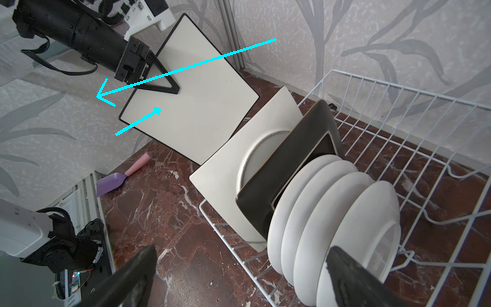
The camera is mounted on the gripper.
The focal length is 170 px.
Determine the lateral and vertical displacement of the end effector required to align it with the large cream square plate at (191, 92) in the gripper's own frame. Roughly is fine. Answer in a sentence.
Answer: Move the gripper 10 centimetres to the left and 3 centimetres up.
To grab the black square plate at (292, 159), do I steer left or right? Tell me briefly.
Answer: Hmm, right.
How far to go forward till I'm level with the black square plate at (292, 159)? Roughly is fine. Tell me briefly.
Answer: Looks like 15 centimetres.
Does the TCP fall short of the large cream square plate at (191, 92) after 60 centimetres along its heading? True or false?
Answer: False.
